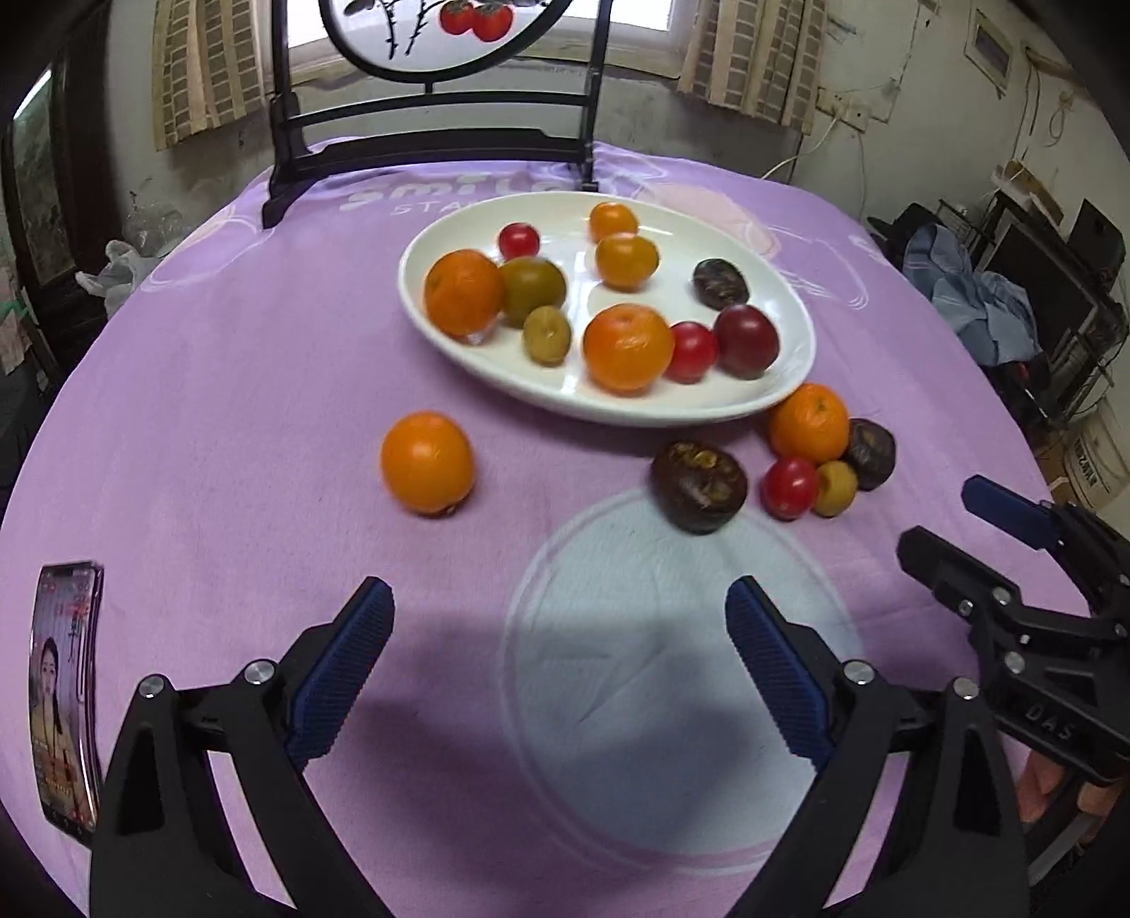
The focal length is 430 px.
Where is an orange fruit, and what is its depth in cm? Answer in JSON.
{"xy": [629, 342], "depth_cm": 18.7}
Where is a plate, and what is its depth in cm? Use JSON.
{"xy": [684, 240], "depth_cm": 30.5}
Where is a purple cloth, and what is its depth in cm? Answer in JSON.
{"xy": [558, 737], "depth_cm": 12.7}
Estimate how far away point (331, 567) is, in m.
0.153
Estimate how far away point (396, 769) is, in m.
0.114
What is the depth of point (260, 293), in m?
0.249
